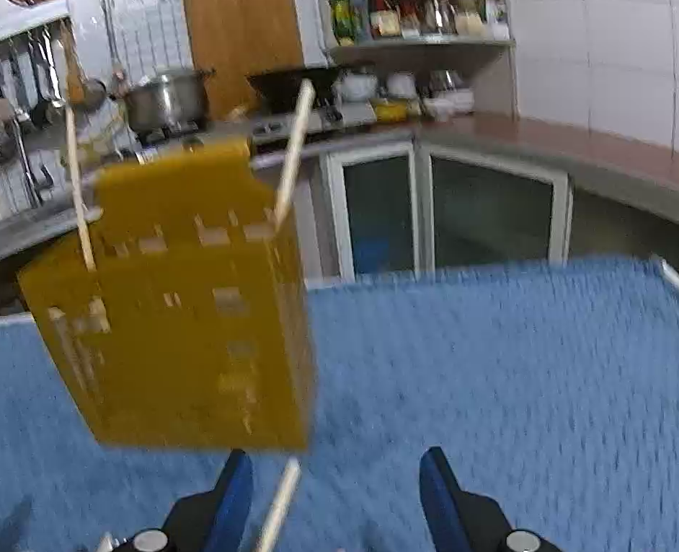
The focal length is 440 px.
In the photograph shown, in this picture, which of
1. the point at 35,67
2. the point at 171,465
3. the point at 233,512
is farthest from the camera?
the point at 35,67

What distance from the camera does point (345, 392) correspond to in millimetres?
290

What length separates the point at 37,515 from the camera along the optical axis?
20.0 centimetres

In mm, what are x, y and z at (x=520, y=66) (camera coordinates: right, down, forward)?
(693, -837, 1497)

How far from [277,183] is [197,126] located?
296 mm

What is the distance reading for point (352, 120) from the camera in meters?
1.281

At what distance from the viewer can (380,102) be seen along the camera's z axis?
1.485 meters

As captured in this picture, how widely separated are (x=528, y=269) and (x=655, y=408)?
0.205 m

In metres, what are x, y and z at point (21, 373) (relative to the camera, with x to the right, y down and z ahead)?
(-0.311, 0.083, 0.345)

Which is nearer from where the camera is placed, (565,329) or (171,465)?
(171,465)

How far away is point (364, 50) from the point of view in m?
1.685

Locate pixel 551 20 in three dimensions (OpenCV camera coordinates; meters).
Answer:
(0.756, -0.958, 1.291)

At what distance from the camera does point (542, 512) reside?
0.186m

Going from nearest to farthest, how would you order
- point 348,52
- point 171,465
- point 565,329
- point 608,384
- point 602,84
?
point 171,465 → point 608,384 → point 565,329 → point 602,84 → point 348,52

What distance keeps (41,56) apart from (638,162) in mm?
1745

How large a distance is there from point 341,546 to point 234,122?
45.49 inches

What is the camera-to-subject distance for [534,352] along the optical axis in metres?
0.305

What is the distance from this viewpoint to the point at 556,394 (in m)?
0.263

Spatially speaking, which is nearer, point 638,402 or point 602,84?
point 638,402

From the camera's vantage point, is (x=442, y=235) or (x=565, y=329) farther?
(x=442, y=235)

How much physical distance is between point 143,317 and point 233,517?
14.4 centimetres

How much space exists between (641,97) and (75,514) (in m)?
1.635

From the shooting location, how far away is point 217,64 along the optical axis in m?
1.466
